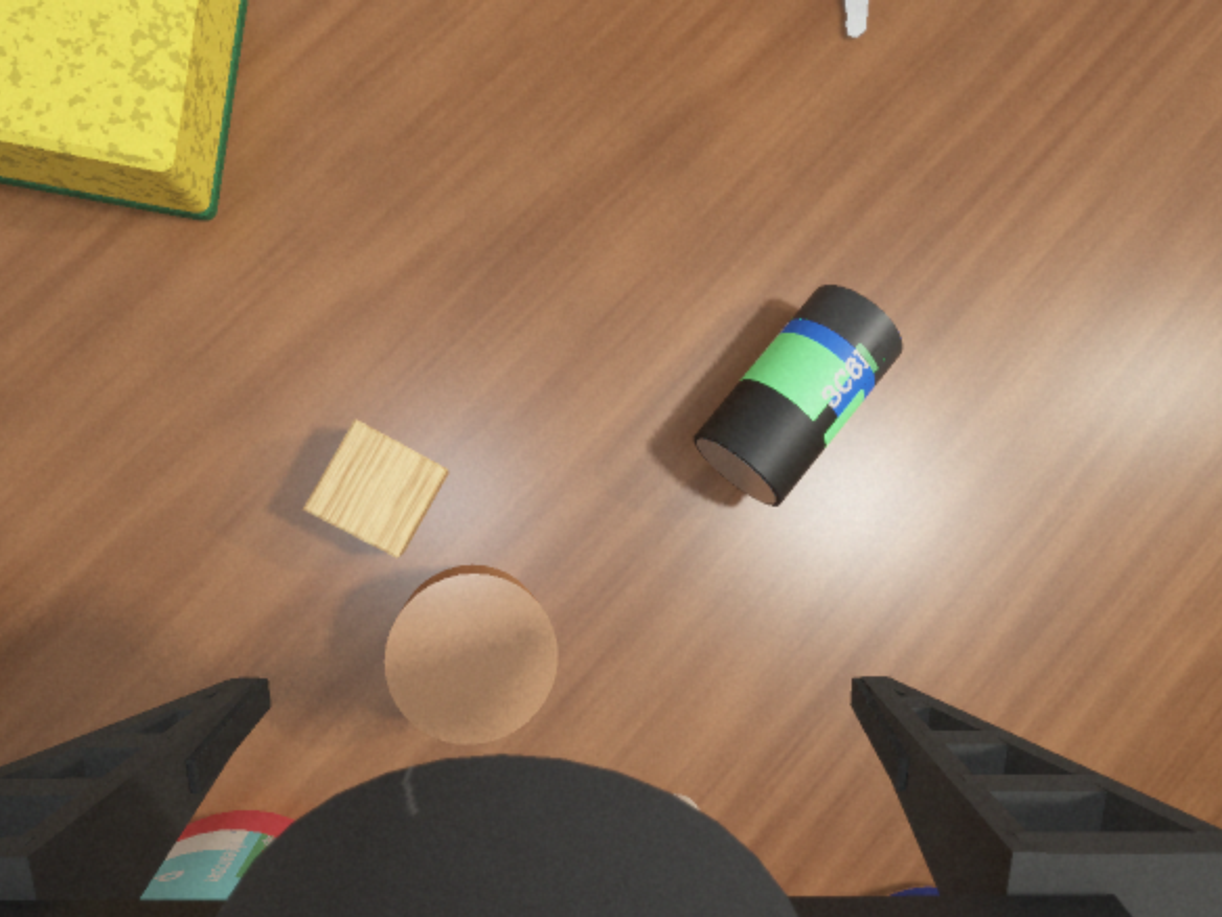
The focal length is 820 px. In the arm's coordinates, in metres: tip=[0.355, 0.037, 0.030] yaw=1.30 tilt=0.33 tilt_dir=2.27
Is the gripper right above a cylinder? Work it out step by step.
Cylinder: at (471, 656)
Where the gripper would land: (526, 624)
Error right in the picture ~ -0.013 m
Error up in the picture ~ -0.008 m
Picture right, in the arm's axes = (cos(yaw), sin(yaw)) = (cos(1.30), sin(1.30)) = (0.267, 0.964)
Picture up, in the arm's axes = (-sin(yaw), cos(yaw)) = (-0.964, 0.267)
Move = error right * picture right + error up * picture up = -0.013 * (0.267, 0.964) + (-0.008) * (-0.964, 0.267) = (0.004, -0.015) m
New position = tip + move = (0.355, 0.037) + (0.004, -0.015) = (0.359, 0.022) m
Length of the move = sqrt(0.004**2 + (-0.015)**2) = 0.016 m
Lined up (within 0.02 m)? 0.016 < 0.02, so yes
